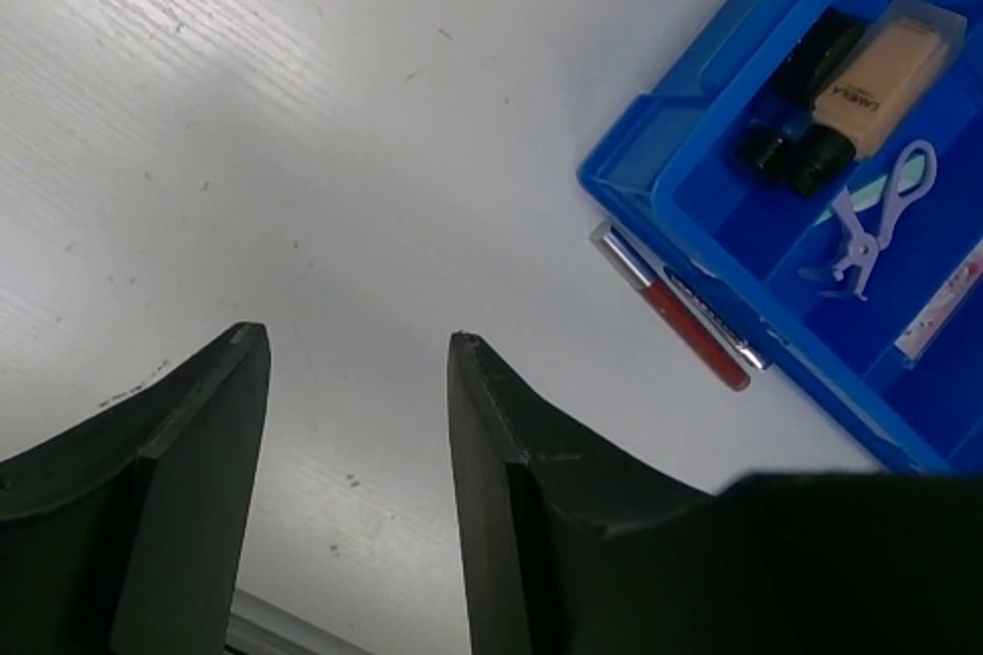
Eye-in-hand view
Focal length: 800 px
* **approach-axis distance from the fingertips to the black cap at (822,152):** 19 cm.
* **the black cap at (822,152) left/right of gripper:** Right.
